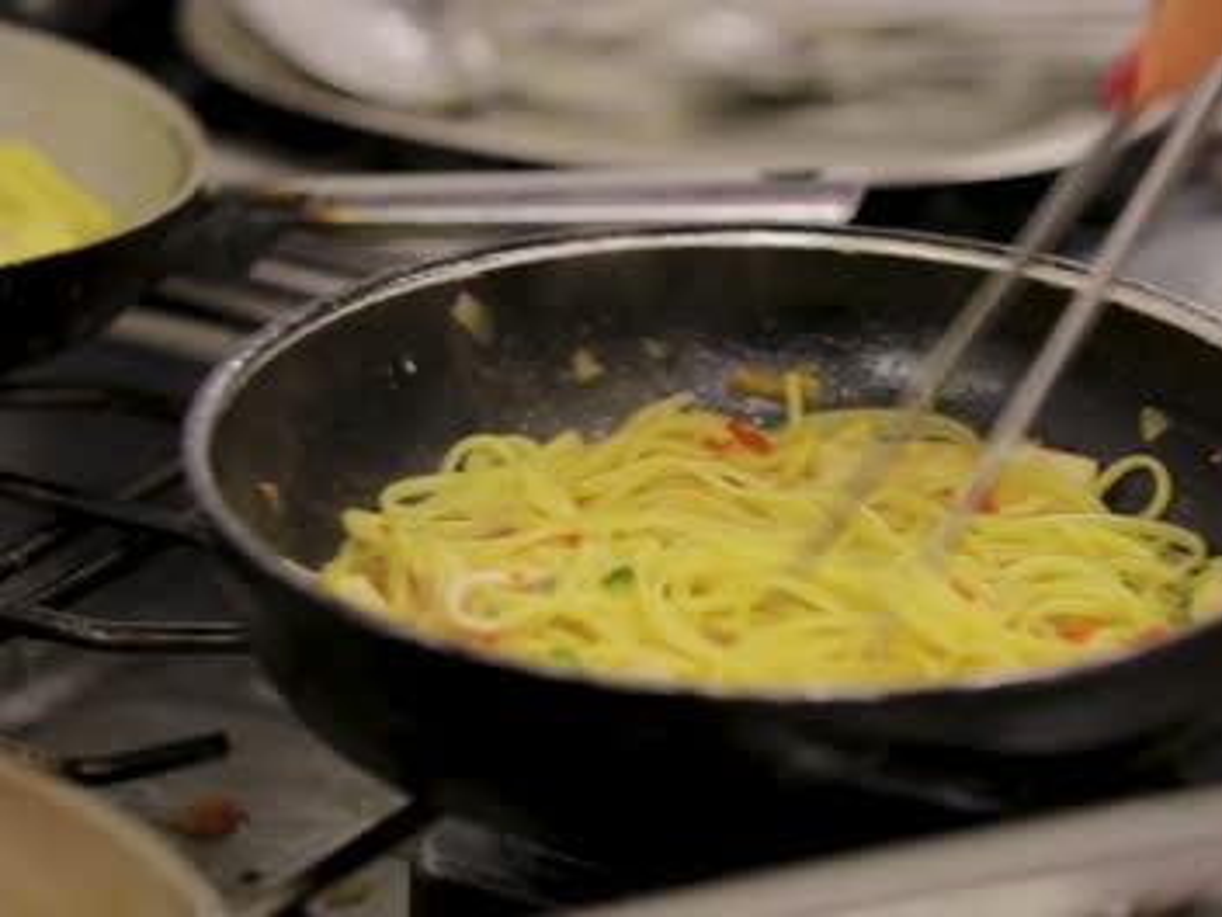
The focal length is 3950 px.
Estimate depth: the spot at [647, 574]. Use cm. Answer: 87.9 centimeters
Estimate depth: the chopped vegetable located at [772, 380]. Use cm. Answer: 99.3 centimeters
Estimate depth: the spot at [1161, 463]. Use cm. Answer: 95.4 centimeters
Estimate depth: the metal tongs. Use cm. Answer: 93.1 centimeters
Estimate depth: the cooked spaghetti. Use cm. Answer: 91.3 centimeters
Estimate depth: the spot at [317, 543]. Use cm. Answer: 91.5 centimeters
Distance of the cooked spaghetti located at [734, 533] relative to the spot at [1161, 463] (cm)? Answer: 11.1 centimeters
